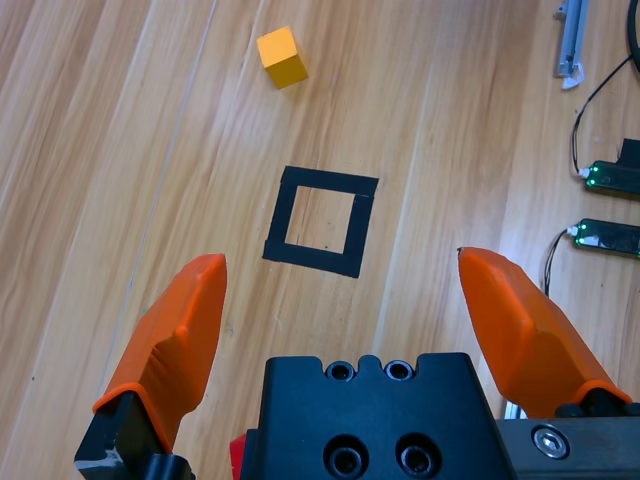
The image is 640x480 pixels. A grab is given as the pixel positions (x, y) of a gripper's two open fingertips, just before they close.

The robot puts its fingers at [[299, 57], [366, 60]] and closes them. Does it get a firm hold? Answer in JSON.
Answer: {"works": false, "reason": "finger_hits_object"}

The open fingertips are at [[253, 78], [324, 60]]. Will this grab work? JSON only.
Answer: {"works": true}

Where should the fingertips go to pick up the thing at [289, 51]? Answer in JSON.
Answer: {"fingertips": [[261, 73], [312, 53]]}

